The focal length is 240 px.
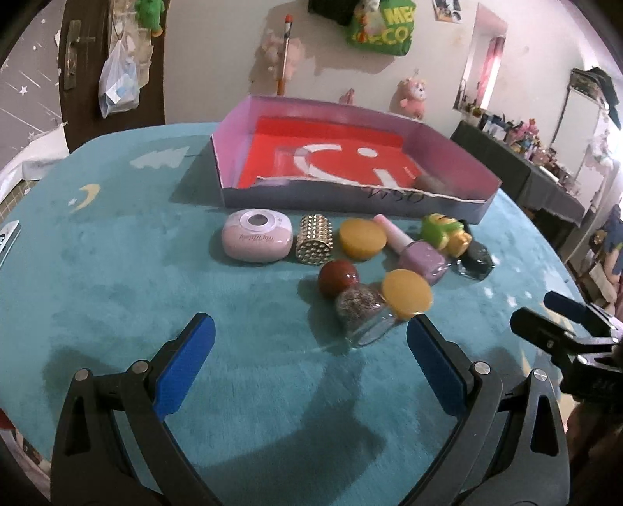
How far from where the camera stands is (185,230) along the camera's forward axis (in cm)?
18.1

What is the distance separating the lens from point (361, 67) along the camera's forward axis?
1003mm

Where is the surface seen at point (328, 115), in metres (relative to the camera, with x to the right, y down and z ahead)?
(0.031, -0.216, 0.349)

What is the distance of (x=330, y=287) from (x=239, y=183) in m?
0.152

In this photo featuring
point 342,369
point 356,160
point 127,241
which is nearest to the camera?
point 342,369

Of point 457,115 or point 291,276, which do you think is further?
point 457,115

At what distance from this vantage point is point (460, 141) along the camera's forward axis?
1.217m

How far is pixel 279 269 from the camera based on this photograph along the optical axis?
0.545 feet

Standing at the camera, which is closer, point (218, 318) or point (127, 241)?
point (218, 318)

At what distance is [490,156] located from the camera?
0.976 m

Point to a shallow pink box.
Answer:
[234,129]

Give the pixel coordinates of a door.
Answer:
(88,64)

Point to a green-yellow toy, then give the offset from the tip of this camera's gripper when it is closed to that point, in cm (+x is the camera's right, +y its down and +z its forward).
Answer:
[444,232], offset (11.6, -4.9, 5.3)

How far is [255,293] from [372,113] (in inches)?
14.01

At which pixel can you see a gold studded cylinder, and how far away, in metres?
[314, 241], 0.161 metres

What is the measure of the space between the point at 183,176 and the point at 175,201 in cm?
5.2

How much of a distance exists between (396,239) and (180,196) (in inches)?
8.18

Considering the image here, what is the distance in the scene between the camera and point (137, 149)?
29.3 cm

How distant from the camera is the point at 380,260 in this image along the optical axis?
7.36 inches

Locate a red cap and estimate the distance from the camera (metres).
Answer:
[338, 279], 0.140 metres

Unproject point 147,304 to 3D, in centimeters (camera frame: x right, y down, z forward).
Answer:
(-10.6, 3.6, 12.8)

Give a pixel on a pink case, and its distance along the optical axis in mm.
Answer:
[257, 236], 155 mm

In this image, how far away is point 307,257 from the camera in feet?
0.558
